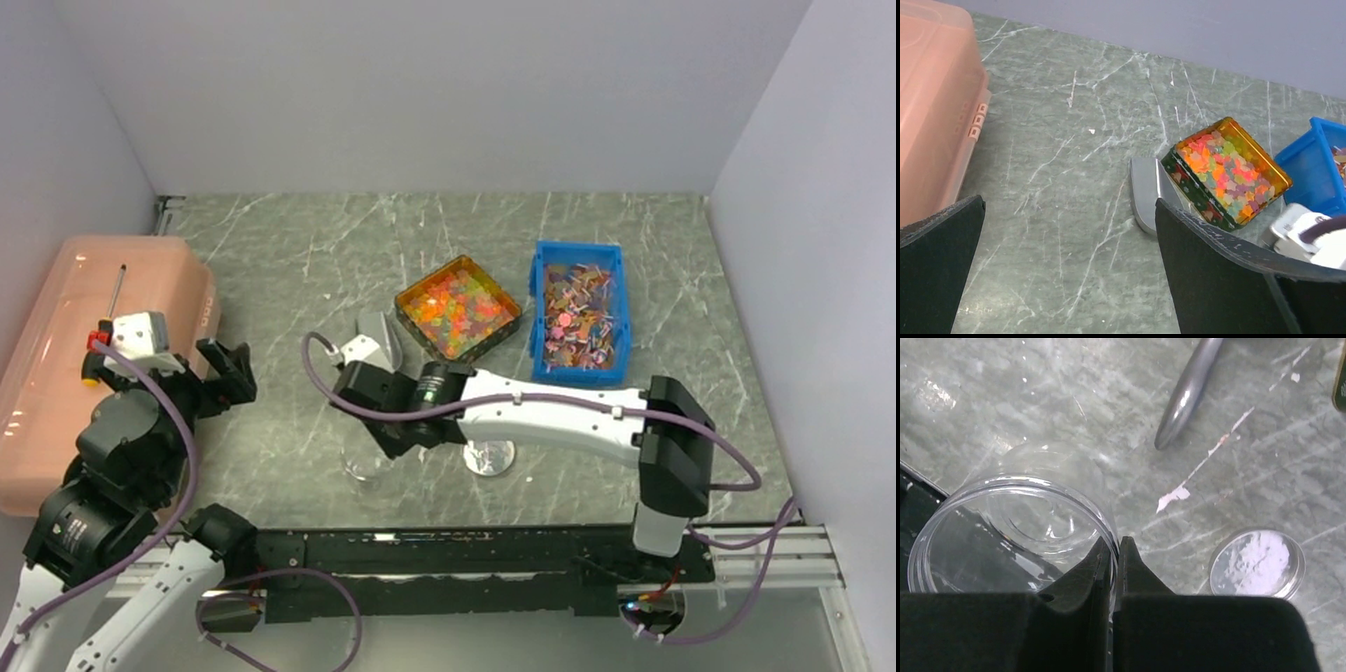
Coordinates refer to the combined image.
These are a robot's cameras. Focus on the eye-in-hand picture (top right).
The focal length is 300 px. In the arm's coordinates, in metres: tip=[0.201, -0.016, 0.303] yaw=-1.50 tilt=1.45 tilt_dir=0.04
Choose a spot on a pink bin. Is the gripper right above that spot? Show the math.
Pink bin: at (904, 139)
Going straight down, the gripper lands at: (1023, 298)
Error right in the image ≈ -0.126 m
Error up in the image ≈ 0.092 m
Image right, in the arm's axes = (cos(yaw), sin(yaw)) = (cos(-1.50), sin(-1.50)) = (0.071, -0.997)
Image up, in the arm's axes = (-sin(yaw), cos(yaw)) = (0.997, 0.071)
Move = error right × image right + error up × image up = -0.126 × (0.071, -0.997) + 0.092 × (0.997, 0.071) = (0.083, 0.132) m
Target = tip + move = (0.201, -0.016) + (0.083, 0.132) = (0.284, 0.116) m
Distance to move = √(0.083² + 0.132²) = 0.156 m
Lined up (within 0.02 m)? 0.156 ≥ 0.02, so no
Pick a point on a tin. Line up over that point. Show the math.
Tin: at (1197, 202)
Going straight down, the gripper lands at: (1023, 298)
Error right in the image ≈ 0.274 m
Error up in the image ≈ 0.161 m
Image right, in the arm's axes = (cos(yaw), sin(yaw)) = (cos(-1.50), sin(-1.50)) = (0.071, -0.997)
Image up, in the arm's axes = (-sin(yaw), cos(yaw)) = (0.997, 0.071)
Move = error right × image right + error up × image up = 0.274 × (0.071, -0.997) + 0.161 × (0.997, 0.071) = (0.180, -0.262) m
Target = tip + move = (0.201, -0.016) + (0.180, -0.262) = (0.381, -0.278) m
Distance to move = √(0.180² + (-0.262)²) = 0.318 m
Lined up before the move (within 0.02 m)? 0.318 ≥ 0.02, so no
